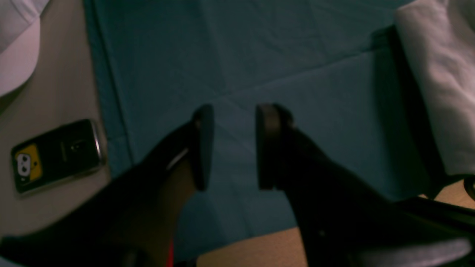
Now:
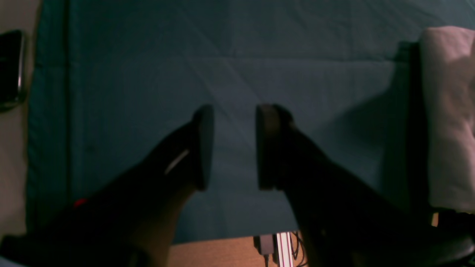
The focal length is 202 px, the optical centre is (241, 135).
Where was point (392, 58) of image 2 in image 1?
[369, 48]
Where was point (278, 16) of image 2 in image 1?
[256, 50]
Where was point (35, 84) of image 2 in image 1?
[109, 151]
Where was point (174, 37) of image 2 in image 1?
[184, 93]
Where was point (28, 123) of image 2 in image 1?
[110, 177]
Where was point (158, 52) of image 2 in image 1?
[176, 107]
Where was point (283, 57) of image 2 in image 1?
[268, 80]
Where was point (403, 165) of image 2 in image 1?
[408, 142]
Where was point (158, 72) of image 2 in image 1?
[180, 121]
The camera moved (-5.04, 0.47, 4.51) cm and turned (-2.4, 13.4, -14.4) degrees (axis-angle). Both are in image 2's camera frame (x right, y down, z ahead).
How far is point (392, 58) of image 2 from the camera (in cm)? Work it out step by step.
Match in image 1: (369, 48)
Lens distortion: small
Corrected for the turn = (369, 48) rotated by (2.4, -13.4, 14.4) degrees = (328, 75)
Disparity in x = 328 − 392 = -64 px
Pixels from centre = 328 − 241 = 87 px
Depth = (focal length × move right − pixels from centre × move ahead) ÷ disparity = (202 × (-5.04) − 87 × 4.51) ÷ (-64) = (-1018.08 − 392.37) ÷ (-64) = -1410.45 ÷ (-64) = 22.0 cm
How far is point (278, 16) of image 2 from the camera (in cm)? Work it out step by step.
Match in image 1: (256, 50)
Lens distortion: small
Corrected for the turn = (256, 50) rotated by (2.4, -13.4, 14.4) degrees = (231, 41)
Disparity in x = 231 − 278 = -47 px
Pixels from centre = 231 − 241 = -10 px
Depth = (focal length × move right − pixels from centre × move ahead) ÷ disparity = (202 × (-5.04) − (-10) × 4.51) ÷ (-47) = (-1018.08 − (-45.1)) ÷ (-47) = -972.98 ÷ (-47) = 20.7 cm
